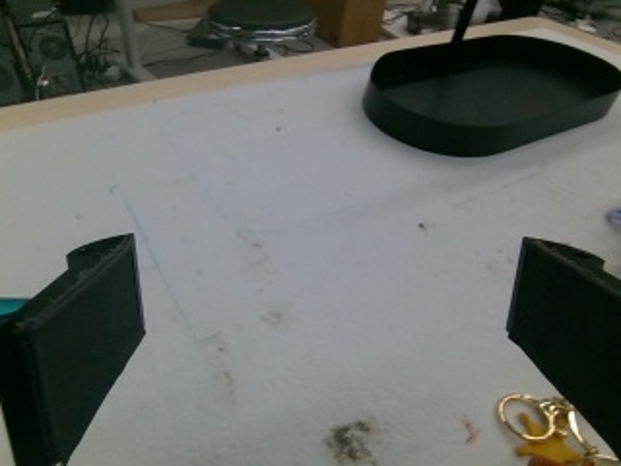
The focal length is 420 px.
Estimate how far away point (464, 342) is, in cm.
22.5
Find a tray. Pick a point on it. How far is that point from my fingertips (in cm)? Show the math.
Where the fingertips would meet: at (319, 261), depth ≈ 11.4 cm
Tray: at (457, 136), depth ≈ 34.4 cm
Forward = object depth − fingertip depth = 34.4 − 11.4 = 23.0 cm
Right of the fingertips ≈ 13.2 cm
Down from the fingertips ≈ -8.6 cm
Distance = √(forward² + right² + down²) = √(23.0² + 13.2² + (-8.6)²) = 27.9 cm
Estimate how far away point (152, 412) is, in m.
0.189
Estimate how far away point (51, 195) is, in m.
0.290
